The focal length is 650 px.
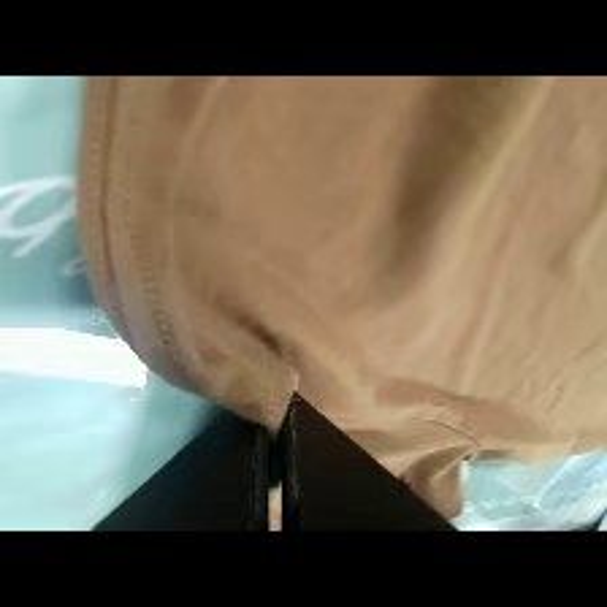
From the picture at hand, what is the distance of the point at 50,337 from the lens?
14.9cm

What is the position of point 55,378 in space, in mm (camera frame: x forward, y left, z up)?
(157, 55, -15)

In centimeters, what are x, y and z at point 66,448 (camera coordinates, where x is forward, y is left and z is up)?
(17.3, 5.7, -3.6)

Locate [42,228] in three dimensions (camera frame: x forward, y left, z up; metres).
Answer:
(0.132, 0.049, 0.017)

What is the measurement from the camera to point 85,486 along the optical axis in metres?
0.185

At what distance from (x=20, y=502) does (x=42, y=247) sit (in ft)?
0.258

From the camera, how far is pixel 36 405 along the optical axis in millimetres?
159

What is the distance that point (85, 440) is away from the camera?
0.572 ft

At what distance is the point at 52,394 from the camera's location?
160 millimetres

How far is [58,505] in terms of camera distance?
0.184 meters

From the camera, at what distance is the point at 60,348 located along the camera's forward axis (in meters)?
0.153

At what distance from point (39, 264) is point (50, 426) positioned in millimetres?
49

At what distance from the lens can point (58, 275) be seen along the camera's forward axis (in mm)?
141

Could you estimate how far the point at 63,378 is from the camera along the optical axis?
0.519 ft

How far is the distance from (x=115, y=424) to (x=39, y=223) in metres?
0.066

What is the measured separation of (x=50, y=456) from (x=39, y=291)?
53mm
